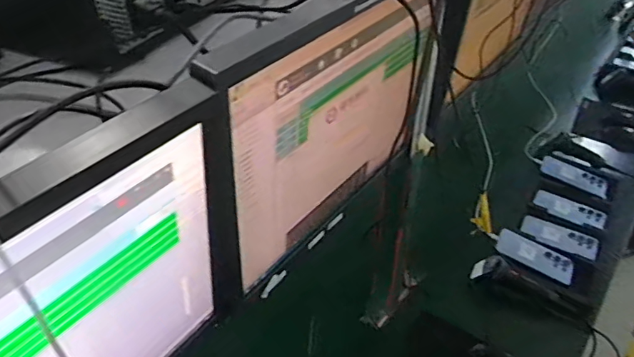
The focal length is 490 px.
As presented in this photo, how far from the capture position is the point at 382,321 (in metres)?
0.92

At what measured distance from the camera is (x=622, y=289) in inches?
59.30

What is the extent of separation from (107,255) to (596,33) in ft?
5.26

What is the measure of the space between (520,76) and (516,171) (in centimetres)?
24.5

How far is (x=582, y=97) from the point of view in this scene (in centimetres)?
135.6

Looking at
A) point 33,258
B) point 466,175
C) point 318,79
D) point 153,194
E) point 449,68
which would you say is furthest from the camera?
point 466,175

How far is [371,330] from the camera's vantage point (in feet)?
3.00

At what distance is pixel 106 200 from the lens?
0.29 metres

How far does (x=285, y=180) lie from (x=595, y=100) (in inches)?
48.67

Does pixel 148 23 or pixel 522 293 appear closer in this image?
pixel 148 23

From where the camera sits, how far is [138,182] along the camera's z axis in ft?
1.02

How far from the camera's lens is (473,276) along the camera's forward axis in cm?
99.4

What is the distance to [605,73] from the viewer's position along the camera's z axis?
4.779 ft

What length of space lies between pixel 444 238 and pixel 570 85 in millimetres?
646

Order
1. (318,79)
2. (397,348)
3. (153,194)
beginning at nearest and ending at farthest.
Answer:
(153,194) → (318,79) → (397,348)

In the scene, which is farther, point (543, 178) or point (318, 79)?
point (543, 178)

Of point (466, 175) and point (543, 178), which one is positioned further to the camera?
point (543, 178)

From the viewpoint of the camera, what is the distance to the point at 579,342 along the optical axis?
89.9 cm

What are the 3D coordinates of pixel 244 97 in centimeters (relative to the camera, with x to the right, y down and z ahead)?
(-5.5, -6.1, 36.8)

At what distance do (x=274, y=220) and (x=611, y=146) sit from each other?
1.12m

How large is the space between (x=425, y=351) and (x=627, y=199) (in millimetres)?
611

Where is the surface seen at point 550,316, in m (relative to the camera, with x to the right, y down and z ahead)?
(0.446, 0.264, 0.928)

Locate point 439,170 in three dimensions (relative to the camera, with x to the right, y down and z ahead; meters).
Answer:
(0.248, -0.017, 0.983)
